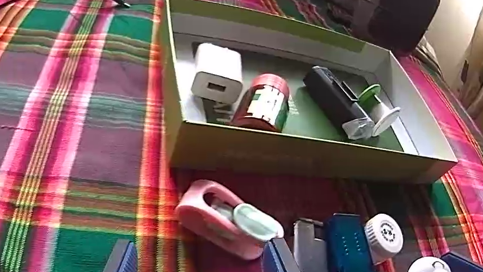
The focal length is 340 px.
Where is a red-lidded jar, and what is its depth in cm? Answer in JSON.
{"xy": [263, 108], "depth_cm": 18.5}
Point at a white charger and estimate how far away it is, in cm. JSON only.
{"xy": [215, 81], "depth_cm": 21.5}
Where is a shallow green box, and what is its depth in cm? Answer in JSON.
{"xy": [285, 37], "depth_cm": 28.6}
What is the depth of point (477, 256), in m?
0.21
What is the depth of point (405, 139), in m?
0.28
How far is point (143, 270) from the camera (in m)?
0.15
